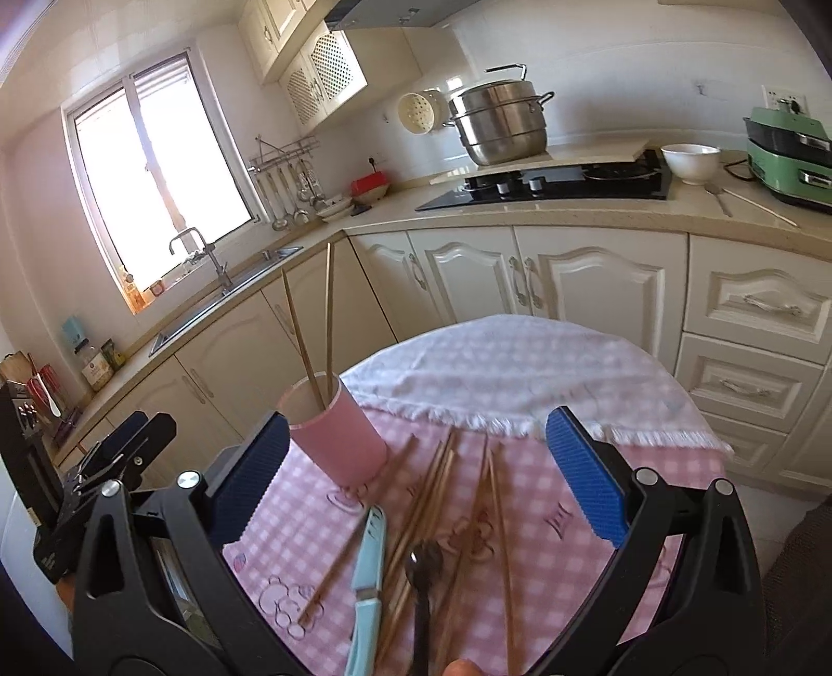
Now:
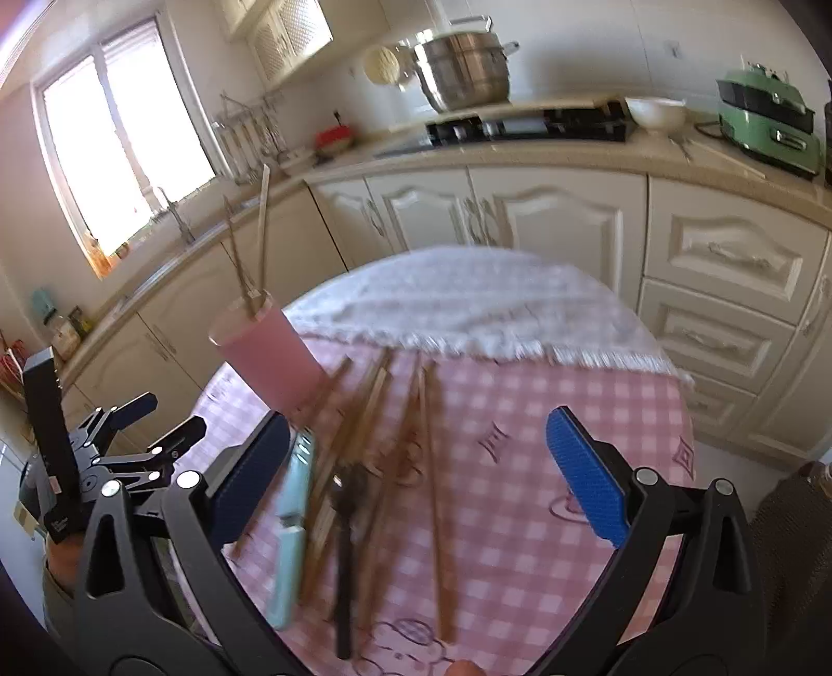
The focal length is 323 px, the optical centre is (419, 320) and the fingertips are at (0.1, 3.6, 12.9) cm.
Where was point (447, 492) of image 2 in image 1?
[517, 566]
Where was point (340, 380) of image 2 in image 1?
[407, 459]
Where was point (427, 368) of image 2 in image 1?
[495, 451]
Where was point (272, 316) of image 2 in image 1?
[341, 400]
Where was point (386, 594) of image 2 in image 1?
[460, 654]
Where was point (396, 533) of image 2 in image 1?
[470, 603]
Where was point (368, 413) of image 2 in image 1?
[438, 493]
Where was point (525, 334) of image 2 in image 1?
[584, 415]
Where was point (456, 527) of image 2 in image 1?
[525, 596]
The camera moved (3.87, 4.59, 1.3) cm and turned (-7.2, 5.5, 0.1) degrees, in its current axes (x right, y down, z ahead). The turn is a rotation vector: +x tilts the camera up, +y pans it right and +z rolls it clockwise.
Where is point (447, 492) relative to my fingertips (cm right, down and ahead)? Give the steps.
Match in image 1: (517, 566)
Lens distortion: too large to triangulate
Estimated depth ~ 21.0 cm
Right of the camera ~ 2.1 cm
Down from the camera ~ 12.5 cm
Offset = (right, down, depth) - fingertips = (2.1, 12.5, 21.0) - (0.1, 3.6, 12.9) = (2.0, 8.9, 8.1) cm
Between the fingers? no
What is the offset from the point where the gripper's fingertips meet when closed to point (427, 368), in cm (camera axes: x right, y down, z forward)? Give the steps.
Match in image 1: (495, 451)
Lens distortion: too large to triangulate
Estimated depth ~ 31.0 cm
Right of the camera = (x - centre x) * depth / focal length = (427 - 419) * 31.0 / 323 = 0.8 cm
Down from the camera = (y - centre y) * depth / focal length = (368 - 320) * 31.0 / 323 = 4.6 cm
Offset = (right, down, depth) - fingertips = (0.8, 4.6, 31.0) - (0.1, 3.6, 12.9) = (0.7, 1.0, 18.1) cm
Between the fingers? no
